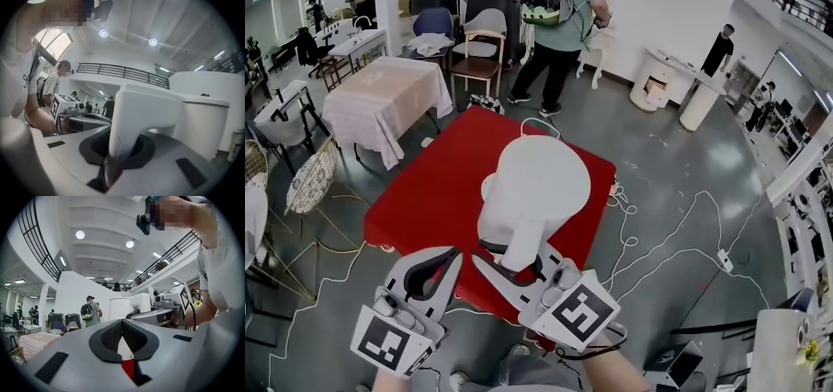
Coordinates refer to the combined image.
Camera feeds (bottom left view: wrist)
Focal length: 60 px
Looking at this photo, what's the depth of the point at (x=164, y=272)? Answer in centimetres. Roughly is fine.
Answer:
about 267 cm
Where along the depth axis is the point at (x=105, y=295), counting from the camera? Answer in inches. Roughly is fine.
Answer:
about 121 in
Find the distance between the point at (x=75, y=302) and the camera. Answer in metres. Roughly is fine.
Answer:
about 2.29 m
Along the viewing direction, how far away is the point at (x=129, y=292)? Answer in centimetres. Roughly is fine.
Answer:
about 558 cm
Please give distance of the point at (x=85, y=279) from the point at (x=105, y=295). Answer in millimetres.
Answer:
about 1436 mm
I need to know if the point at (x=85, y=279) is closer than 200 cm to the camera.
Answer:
nope
